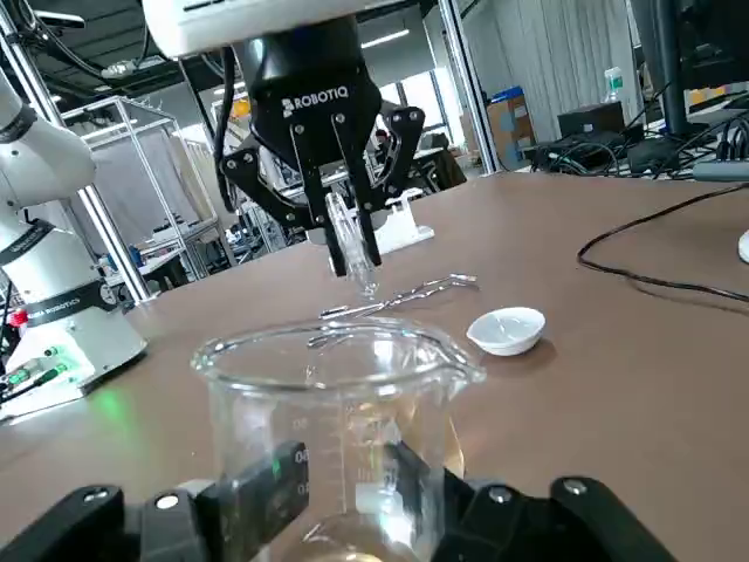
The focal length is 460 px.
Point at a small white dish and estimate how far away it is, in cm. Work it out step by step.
Pixel: (506, 333)
Edges: (467, 331), (542, 331)
Size in the image = 542 − 467 = 75 px
Real size ≈ 6.6 cm
Depth = focal length × real size ÷ size in the image = 460 × 6.6 ÷ 75 = 40.5 cm
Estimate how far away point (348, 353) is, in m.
0.180
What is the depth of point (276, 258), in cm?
129.8
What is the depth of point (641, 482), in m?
0.242
